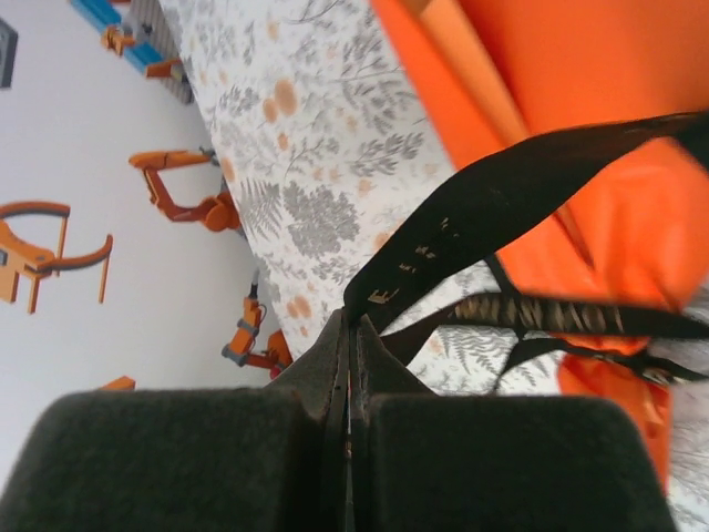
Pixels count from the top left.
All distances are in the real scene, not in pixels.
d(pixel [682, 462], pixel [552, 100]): 0.28 meters
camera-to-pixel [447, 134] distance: 0.30 meters
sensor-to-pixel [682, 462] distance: 0.32 meters
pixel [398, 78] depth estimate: 0.37 meters
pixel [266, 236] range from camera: 0.66 meters
